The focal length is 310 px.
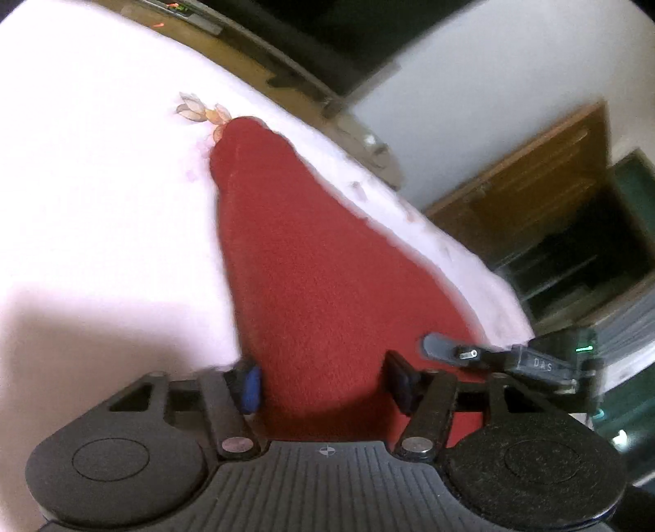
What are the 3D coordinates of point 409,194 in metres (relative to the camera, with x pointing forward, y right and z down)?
(1.565, 0.434, -0.481)

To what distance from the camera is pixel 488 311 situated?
74.3 centimetres

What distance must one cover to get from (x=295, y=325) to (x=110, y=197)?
107 millimetres

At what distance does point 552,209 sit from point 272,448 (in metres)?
2.33

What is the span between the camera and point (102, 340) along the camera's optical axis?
0.293 ft

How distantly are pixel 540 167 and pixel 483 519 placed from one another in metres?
1.88

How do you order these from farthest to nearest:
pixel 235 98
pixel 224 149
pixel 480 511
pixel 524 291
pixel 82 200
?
pixel 524 291
pixel 235 98
pixel 224 149
pixel 82 200
pixel 480 511

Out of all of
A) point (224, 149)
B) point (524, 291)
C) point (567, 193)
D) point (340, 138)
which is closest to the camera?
point (224, 149)

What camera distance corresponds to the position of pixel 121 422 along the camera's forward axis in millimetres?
60

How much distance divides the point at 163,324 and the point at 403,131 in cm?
134.3

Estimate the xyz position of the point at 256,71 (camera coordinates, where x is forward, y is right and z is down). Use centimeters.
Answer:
(59.2, -17.2, -50.8)

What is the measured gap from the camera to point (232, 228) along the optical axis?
142 mm

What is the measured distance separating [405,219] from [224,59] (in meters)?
0.53

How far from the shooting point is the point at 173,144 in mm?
164

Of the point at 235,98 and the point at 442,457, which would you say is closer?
the point at 442,457

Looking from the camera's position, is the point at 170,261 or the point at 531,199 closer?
the point at 170,261

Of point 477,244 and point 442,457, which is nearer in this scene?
point 442,457

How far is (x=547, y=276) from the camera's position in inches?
117.45

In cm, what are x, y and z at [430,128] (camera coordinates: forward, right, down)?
(120.4, 46.0, -70.0)

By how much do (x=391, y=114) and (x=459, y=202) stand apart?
65.2 cm

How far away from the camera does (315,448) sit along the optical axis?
2.47 inches

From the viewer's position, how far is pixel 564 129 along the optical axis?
110.8cm

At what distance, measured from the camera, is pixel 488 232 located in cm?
178.7
